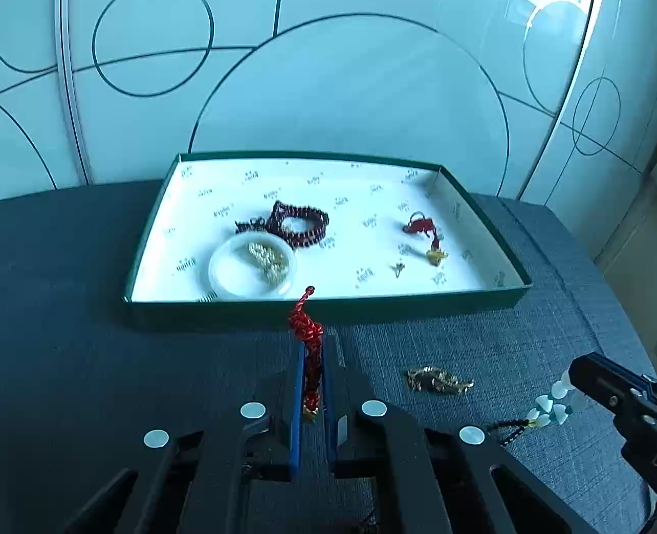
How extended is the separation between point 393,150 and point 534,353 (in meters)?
0.309

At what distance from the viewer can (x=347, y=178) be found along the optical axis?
37.0 centimetres

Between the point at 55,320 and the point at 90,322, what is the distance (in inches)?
1.47

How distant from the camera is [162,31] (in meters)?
0.235

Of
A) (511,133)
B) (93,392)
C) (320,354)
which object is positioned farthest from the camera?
(511,133)

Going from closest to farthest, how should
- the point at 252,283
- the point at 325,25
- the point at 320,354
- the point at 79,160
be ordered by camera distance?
the point at 320,354
the point at 252,283
the point at 325,25
the point at 79,160

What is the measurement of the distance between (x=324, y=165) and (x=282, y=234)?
138mm

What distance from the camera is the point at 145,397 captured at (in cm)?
16.0

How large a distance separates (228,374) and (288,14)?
13.80 inches

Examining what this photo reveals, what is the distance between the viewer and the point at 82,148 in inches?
11.82

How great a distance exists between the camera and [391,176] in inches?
14.97

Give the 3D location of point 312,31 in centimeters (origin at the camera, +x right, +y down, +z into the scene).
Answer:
(-1.4, -26.1, 27.4)

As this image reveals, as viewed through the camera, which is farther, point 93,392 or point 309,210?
point 309,210

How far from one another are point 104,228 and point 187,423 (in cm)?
22.0

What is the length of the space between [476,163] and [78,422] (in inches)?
22.24

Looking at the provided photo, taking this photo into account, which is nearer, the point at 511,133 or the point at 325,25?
the point at 325,25

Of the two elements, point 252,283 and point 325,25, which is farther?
point 325,25

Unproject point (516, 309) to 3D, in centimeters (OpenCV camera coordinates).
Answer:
(18.9, 4.1, 27.0)

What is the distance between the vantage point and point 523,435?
178mm

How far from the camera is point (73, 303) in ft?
0.627

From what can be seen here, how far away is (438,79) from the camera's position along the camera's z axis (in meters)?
0.333

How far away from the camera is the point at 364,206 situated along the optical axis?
339mm

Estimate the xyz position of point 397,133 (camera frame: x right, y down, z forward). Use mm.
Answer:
(94, -178, 386)
